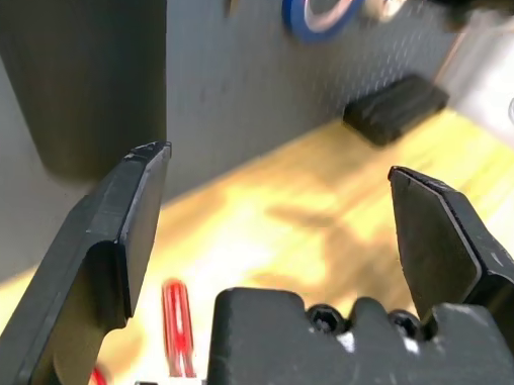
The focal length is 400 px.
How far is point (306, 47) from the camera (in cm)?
40.8
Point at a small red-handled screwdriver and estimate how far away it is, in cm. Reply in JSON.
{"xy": [177, 327], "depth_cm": 35.2}
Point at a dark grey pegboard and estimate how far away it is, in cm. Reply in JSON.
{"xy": [250, 88], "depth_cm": 38.2}
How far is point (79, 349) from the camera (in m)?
0.075
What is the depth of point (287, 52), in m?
0.391
